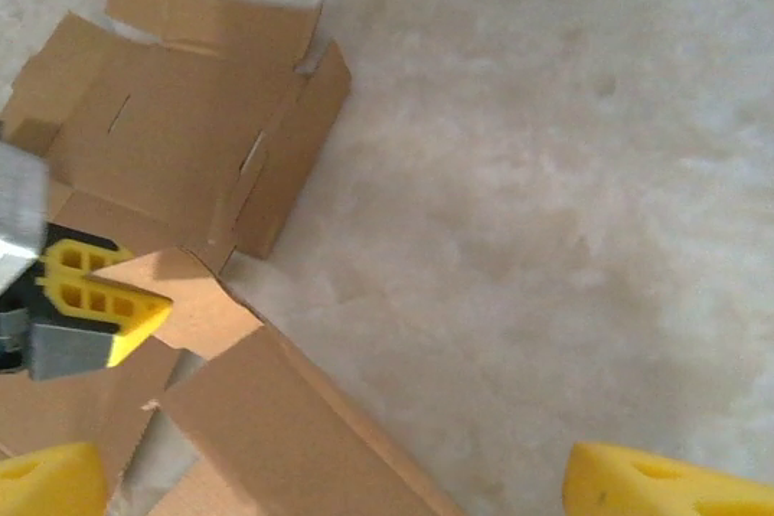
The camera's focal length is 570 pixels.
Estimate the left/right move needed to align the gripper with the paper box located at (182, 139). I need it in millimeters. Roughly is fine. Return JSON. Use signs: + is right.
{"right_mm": -120}

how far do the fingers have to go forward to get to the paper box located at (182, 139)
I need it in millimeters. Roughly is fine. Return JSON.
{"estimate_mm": 389}

